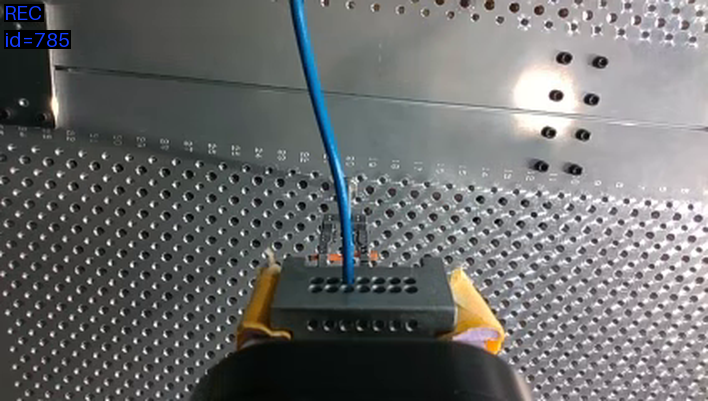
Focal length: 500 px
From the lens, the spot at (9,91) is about 16.3 inches away.
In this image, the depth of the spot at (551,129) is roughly 16.9 inches.
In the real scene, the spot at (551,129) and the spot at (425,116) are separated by 4.3 inches, point to point.
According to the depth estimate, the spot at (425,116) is 16.9 inches from the camera.
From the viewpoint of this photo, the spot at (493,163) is 17.4 inches away.
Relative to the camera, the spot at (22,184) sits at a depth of 17.4 inches.
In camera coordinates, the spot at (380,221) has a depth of 18.2 inches.
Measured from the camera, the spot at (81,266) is 18.4 inches away.
